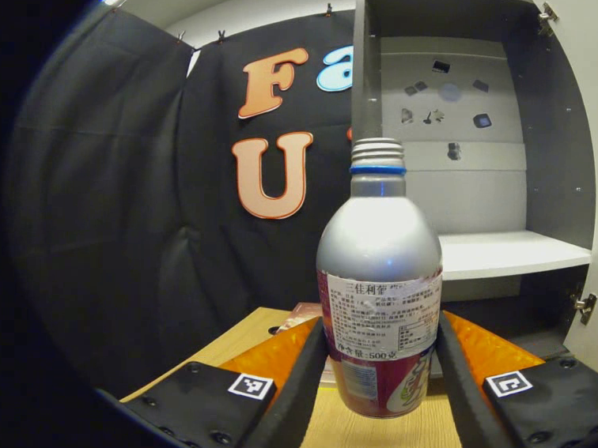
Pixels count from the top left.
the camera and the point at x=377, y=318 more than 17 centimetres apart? no
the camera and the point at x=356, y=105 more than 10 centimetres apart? yes
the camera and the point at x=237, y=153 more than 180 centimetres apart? no
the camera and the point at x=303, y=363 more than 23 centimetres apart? no
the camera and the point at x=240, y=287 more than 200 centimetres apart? no
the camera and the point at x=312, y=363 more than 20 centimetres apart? no
